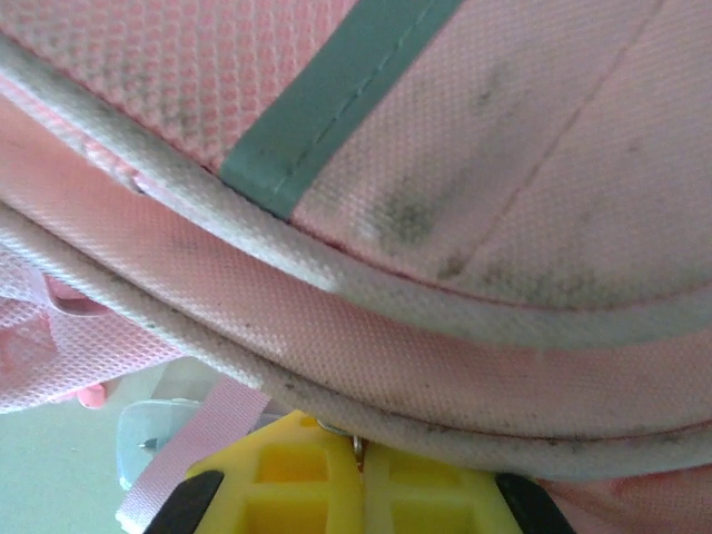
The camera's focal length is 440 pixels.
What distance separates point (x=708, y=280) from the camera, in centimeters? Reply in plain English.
I'd estimate 6.5 centimetres.
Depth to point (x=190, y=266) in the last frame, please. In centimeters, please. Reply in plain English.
It's roughly 6.5 centimetres from the lens.
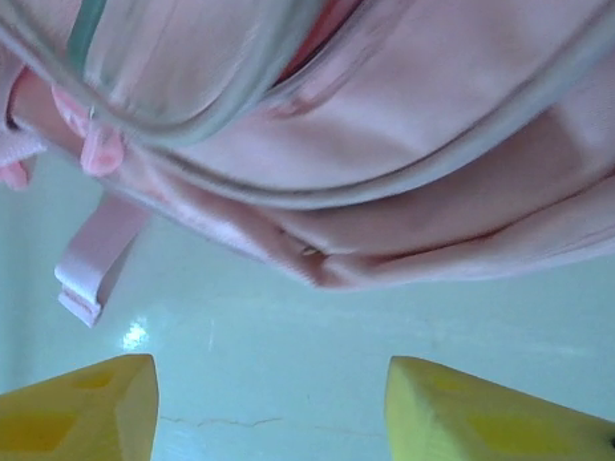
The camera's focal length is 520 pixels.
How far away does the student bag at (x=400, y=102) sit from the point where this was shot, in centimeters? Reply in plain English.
11.8 centimetres.
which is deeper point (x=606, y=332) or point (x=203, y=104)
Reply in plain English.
Point (x=606, y=332) is further.
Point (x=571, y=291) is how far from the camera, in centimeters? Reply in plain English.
The camera is 19.8 centimetres from point (x=571, y=291).
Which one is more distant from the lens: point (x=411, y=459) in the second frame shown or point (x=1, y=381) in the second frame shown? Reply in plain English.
The farther one is point (x=1, y=381) in the second frame shown.
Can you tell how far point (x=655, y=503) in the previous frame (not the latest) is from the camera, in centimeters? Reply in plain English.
That's 7.4 centimetres.
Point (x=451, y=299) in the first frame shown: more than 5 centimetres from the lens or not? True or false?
True.
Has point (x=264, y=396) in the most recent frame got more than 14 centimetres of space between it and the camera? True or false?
True.
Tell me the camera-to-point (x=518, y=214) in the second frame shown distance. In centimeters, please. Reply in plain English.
That's 12.8 centimetres.
